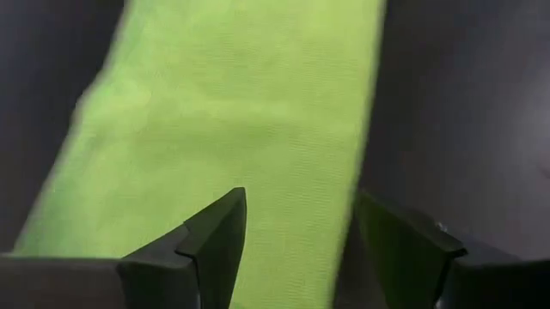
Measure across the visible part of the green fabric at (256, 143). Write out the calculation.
Physical size ~ 16.5 cm
Edges: (80, 108), (356, 164)
Size in pixels = sqrt((356 - 80)**2 + (164 - 108)**2) = 282 px
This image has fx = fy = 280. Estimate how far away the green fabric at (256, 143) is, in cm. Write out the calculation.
Distance = focal length * physical size / size in pixels = 280 * 16.5 / 282 = 16.4 cm
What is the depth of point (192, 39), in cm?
17.5
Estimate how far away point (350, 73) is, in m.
0.18
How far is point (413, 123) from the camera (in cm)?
17.4
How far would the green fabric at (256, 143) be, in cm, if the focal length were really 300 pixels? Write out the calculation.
Distance = focal length * physical size / size in pixels = 300 * 16.5 / 282 = 17.6 cm
